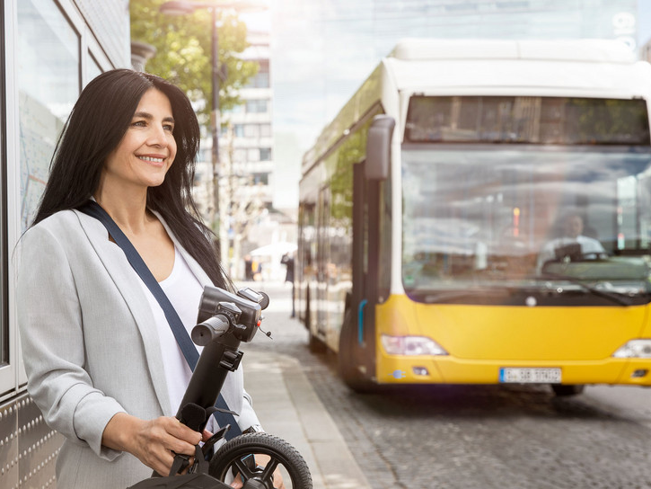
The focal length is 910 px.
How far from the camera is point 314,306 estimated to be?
13432 millimetres

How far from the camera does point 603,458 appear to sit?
21.3ft

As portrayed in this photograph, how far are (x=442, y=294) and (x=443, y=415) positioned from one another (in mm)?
1368

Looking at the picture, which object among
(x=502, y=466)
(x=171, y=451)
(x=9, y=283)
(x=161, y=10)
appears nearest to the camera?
(x=171, y=451)

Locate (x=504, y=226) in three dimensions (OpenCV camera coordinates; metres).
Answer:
(1.53, -0.15, 7.91)

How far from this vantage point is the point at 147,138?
6.71 ft

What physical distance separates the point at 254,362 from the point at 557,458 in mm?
6929

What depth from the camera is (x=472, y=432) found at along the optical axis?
7.56 m

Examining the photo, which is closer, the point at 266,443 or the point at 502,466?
the point at 266,443

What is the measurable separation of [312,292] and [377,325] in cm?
576

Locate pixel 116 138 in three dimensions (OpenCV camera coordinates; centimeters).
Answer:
(-46, -23, 200)

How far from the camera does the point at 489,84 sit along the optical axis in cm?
800

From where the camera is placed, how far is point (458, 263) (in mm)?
7864

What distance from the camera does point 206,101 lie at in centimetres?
2340

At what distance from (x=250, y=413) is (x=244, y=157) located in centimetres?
7617

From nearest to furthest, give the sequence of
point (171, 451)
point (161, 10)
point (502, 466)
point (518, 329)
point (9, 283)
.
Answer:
point (171, 451) → point (9, 283) → point (502, 466) → point (518, 329) → point (161, 10)

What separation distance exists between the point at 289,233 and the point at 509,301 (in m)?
66.6

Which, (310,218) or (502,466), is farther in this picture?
(310,218)

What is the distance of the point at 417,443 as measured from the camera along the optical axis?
7.14m

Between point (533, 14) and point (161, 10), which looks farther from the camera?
point (533, 14)

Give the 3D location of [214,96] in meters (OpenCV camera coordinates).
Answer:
(-2.39, -3.18, 19.49)

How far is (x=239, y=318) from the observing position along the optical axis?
1.63 m

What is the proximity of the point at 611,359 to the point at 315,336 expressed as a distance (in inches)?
258
